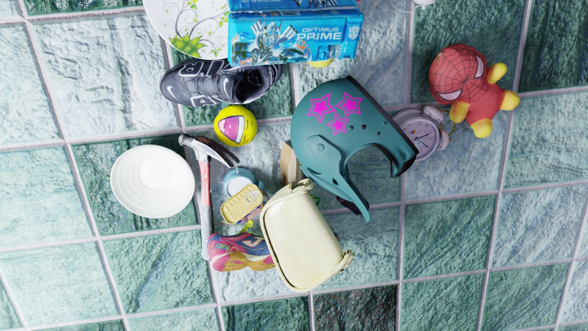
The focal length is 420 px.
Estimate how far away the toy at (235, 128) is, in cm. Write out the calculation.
Endpoints: (213, 125), (257, 125)
Physical size ≈ 9.4 cm
Size in pixels = 257 - 213 = 44 px
Distance from the camera = focal length × physical size / size in pixels = 420 × 9.4 / 44 = 89.7 cm
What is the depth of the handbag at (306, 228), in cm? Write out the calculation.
Endpoints: (276, 191), (326, 280)
Physical size ≈ 22.1 cm
Size in pixels = √((326 - 276)² + (280 - 191)²) = 102 px
Distance from the camera = focal length × physical size / size in pixels = 420 × 22.1 / 102 = 91.0 cm
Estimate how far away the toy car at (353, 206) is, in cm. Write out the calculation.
Endpoints: (336, 198), (369, 206)
Physical size ≈ 8.1 cm
Size in pixels = √((369 - 336)² + (206 - 198)²) = 34 px
Distance from the camera = focal length × physical size / size in pixels = 420 × 8.1 / 34 = 100.1 cm
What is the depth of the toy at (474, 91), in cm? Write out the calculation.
Endpoints: (446, 46), (511, 110)
Physical size ≈ 19.2 cm
Size in pixels = √((511 - 446)² + (110 - 46)²) = 91 px
Distance from the camera = focal length × physical size / size in pixels = 420 × 19.2 / 91 = 88.6 cm
